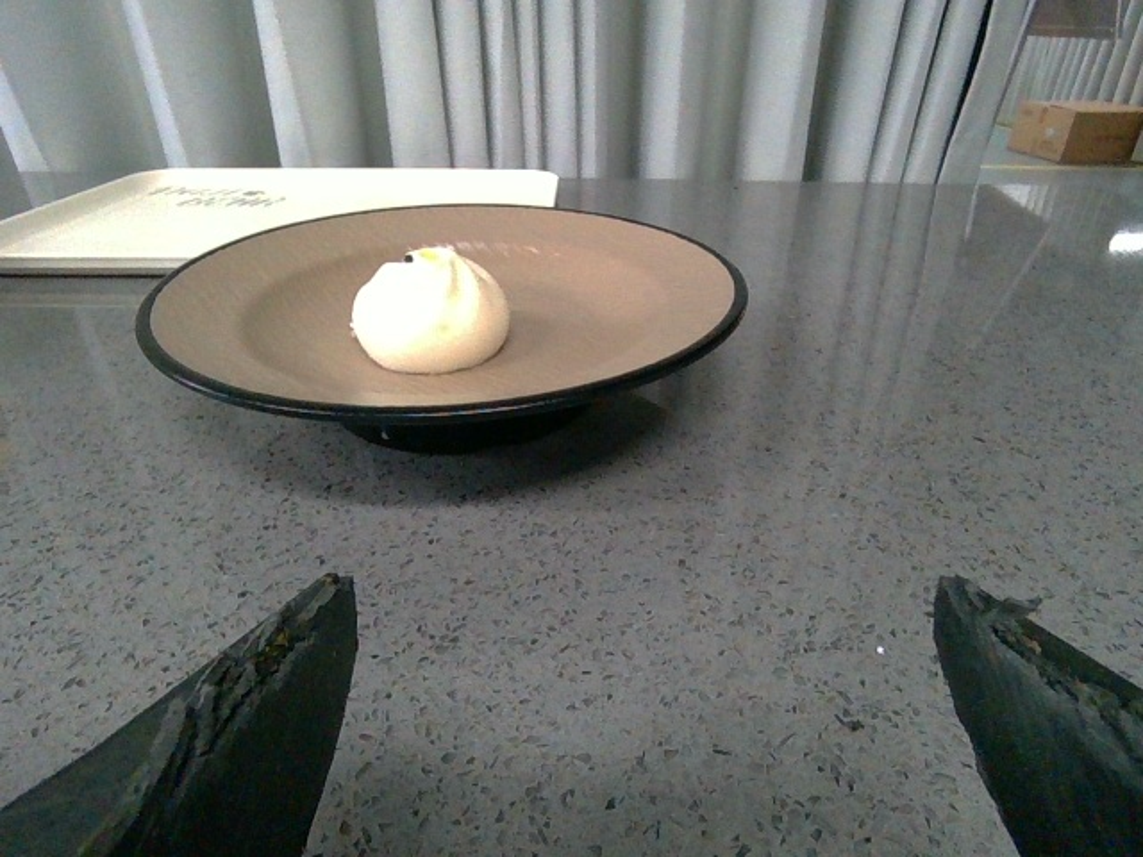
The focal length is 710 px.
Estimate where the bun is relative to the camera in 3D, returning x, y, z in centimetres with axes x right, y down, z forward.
(-5.0, -4.3, 24.5)
